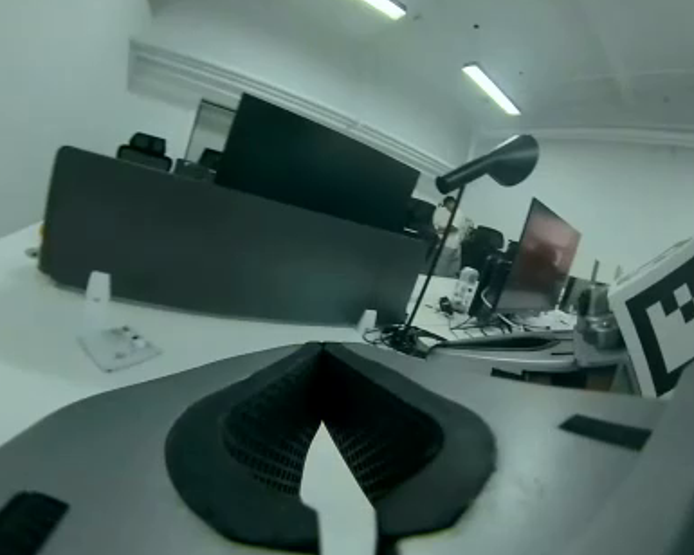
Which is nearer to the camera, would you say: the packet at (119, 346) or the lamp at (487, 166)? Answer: packet
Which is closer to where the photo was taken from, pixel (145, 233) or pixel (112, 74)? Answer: pixel (145, 233)
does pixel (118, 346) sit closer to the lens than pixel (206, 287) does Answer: Yep.
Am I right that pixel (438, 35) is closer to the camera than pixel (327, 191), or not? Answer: Nope.
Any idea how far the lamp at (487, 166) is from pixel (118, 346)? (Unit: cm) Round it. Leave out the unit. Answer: 80
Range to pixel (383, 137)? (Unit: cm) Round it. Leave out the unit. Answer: 328
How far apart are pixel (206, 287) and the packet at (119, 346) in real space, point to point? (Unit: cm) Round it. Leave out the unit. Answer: 19
